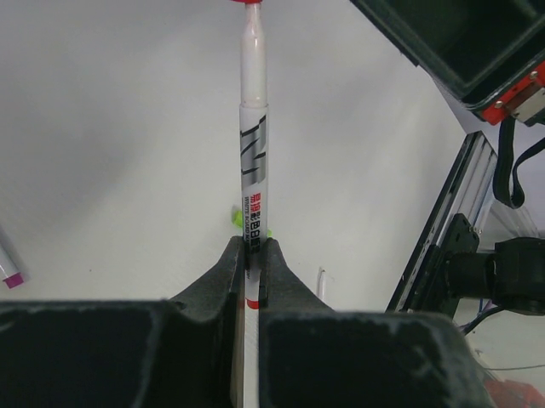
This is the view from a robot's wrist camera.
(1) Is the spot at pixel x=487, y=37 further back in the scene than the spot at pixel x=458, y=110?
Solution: No
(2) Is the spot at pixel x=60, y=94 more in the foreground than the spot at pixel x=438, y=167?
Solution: Yes
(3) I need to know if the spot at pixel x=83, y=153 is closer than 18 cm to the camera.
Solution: No
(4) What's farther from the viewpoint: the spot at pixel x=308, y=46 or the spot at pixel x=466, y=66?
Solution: The spot at pixel x=308, y=46
